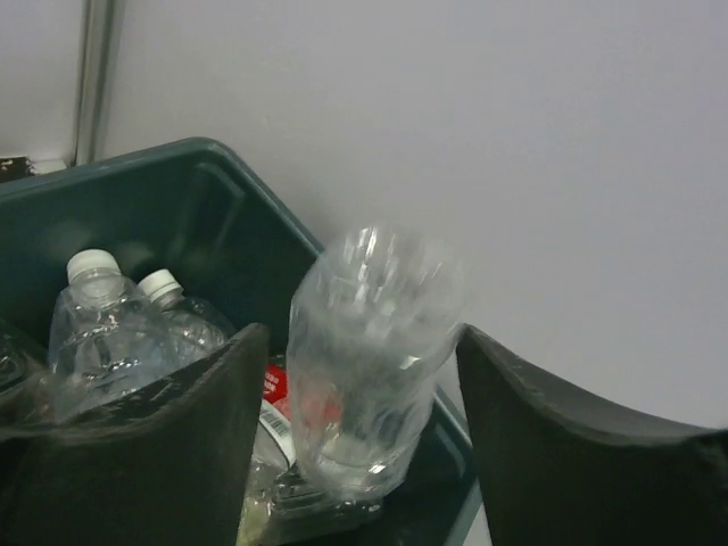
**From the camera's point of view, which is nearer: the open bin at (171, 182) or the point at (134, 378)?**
The point at (134, 378)

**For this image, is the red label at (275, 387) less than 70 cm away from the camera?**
Yes

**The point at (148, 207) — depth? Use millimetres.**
318 mm

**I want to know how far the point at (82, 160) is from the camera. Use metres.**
0.628 m

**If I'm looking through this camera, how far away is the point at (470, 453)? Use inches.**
12.1 in

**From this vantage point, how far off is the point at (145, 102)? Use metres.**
0.503 m

